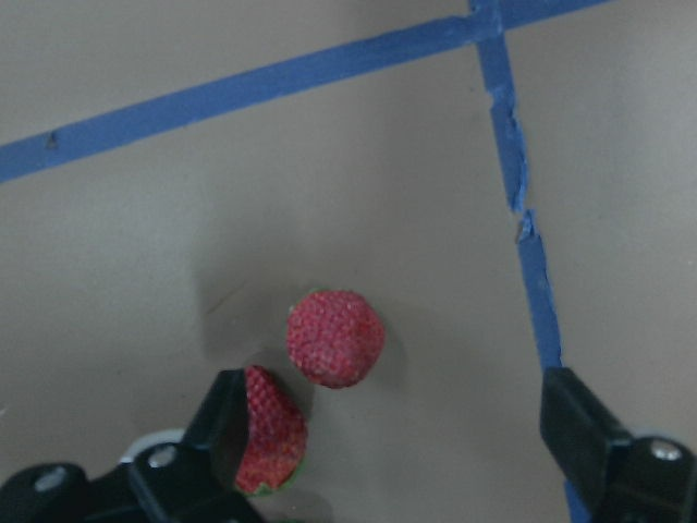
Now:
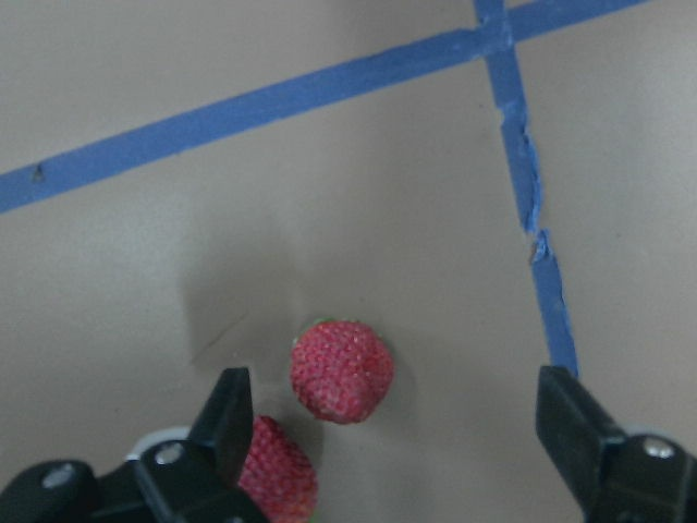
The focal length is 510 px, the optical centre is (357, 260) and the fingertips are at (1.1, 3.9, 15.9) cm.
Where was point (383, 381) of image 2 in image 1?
[374, 346]
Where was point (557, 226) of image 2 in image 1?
[542, 206]
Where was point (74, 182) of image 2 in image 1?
[86, 150]
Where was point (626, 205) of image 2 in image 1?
[608, 188]
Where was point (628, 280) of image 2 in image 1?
[610, 261]
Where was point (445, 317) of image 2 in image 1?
[435, 291]
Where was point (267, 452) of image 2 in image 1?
[260, 396]
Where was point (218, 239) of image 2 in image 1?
[221, 209]
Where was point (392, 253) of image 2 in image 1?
[386, 228]
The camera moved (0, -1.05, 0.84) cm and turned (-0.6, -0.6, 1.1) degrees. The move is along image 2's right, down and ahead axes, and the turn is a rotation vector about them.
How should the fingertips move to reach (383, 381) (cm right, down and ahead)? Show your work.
Match in image 1: (374, 346)
Lens distortion: small
Without the rotation = (374, 346) rotated by (0.6, 0.6, -1.1) degrees = (381, 340)
Parallax in y = 340 - 381 = -41 px
Pixels from centre = 340 - 260 = 80 px
Depth = (focal length * move down - pixels from centre * move ahead) / parallax = (510 * (-1.05) - 80 * 0.84) / (-41) = (-535.5 - 67.2) / (-41) = -602.7 / (-41) = 14.7 cm
Right of the camera = (x - centre x) * depth / focal length = (383 - 357) * 14.7 / 510 = 0.7 cm
Down from the camera = (y - centre y) * depth / focal length = (381 - 260) * 14.7 / 510 = 3.5 cm
Offset = (right, down, depth) - fingertips = (0.7, 3.5, 14.7) - (1.1, 3.9, 15.9) = (-0.4, -0.4, -1.2) cm
Is that point where the fingertips would close? yes
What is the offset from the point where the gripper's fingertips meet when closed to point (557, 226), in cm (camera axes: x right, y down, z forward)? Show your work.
Match in image 1: (542, 206)
Lens distortion: small
Without the rotation = (542, 206) rotated by (0.6, 0.6, -1.1) degrees = (547, 197)
Parallax in y = 197 - 226 = -29 px
Pixels from centre = 197 - 260 = -63 px
Depth = (focal length * move down - pixels from centre * move ahead) / parallax = (510 * (-1.05) - (-63) * 0.84) / (-29) = (-535.5 - (-52.92)) / (-29) = -482.58 / (-29) = 16.6 cm
Right of the camera = (x - centre x) * depth / focal length = (557 - 357) * 16.6 / 510 = 6.5 cm
Down from the camera = (y - centre y) * depth / focal length = (226 - 260) * 16.6 / 510 = -1.1 cm
Offset = (right, down, depth) - fingertips = (6.5, -1.1, 16.6) - (1.1, 3.9, 15.9) = (5.4, -5.0, 0.7) cm
Is that point where the fingertips would close? no
